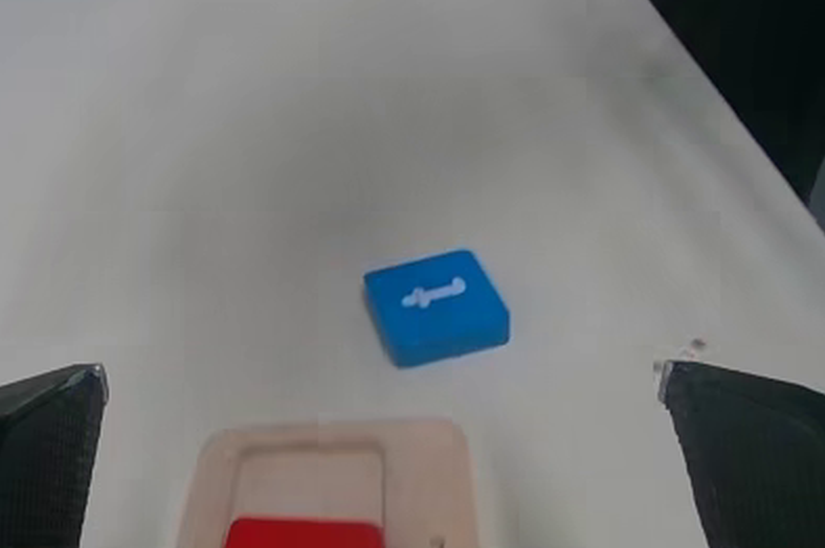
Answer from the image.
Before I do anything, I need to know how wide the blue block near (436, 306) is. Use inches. 1.3in
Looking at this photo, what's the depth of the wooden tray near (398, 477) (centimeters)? 17.6cm
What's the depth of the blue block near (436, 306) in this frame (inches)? 8.4in
